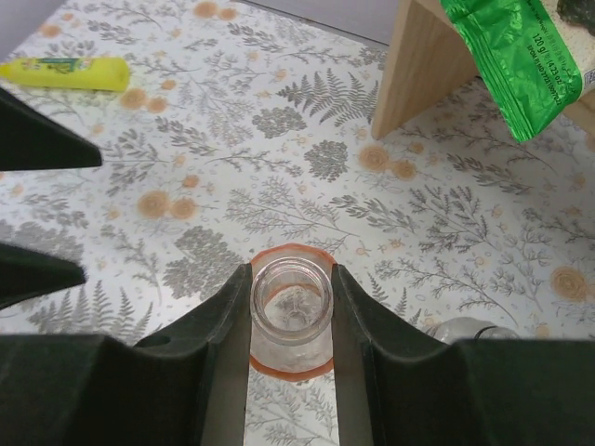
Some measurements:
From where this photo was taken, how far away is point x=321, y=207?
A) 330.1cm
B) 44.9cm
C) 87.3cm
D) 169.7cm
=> B
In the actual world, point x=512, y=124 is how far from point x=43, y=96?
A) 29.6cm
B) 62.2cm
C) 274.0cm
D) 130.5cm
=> B
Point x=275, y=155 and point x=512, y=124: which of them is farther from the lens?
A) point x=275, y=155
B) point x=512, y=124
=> A
